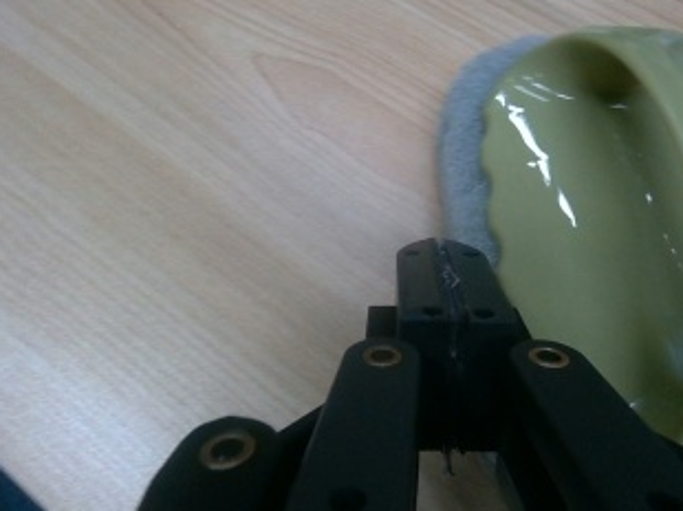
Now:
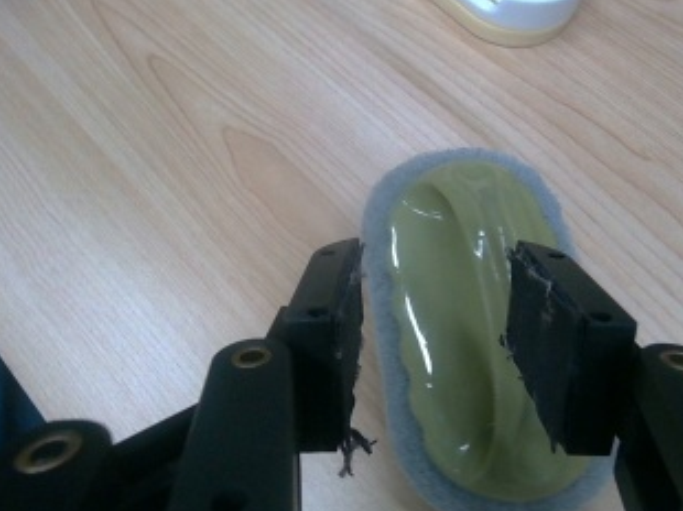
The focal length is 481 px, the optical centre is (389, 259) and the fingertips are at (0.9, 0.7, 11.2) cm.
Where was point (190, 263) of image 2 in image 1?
[246, 234]
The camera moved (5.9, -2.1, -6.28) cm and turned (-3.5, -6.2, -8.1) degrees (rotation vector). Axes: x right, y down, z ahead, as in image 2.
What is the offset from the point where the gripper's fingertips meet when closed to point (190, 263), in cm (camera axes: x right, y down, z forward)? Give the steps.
In image 1: (246, 234)
Lens distortion: small
Corrected for the turn = (246, 234) rotated by (3.5, 6.2, 8.1) degrees = (307, 190)
Shift in x = 307 - 190 = 117 px
Pixels from centre = 307 - 389 = -82 px
Depth = (focal length * move right - pixels from centre * move ahead) / shift = (481 * 5.9 - (-82) * (-6.28)) / 117 = (2837.9 - 514.96) / 117 = 2322.94 / 117 = 19.9 cm
Right of the camera = (x - centre x) * depth / focal length = (190 - 389) * 19.9 / 481 = -8.2 cm
Down from the camera = (y - centre y) * depth / focal length = (263 - 259) * 19.9 / 481 = 0.2 cm
From the fingertips = (right, down, depth) - fingertips = (-8.2, 0.2, 19.9) - (0.9, 0.7, 11.2) = (-9.1, -0.5, 8.7) cm
Between the fingers? no
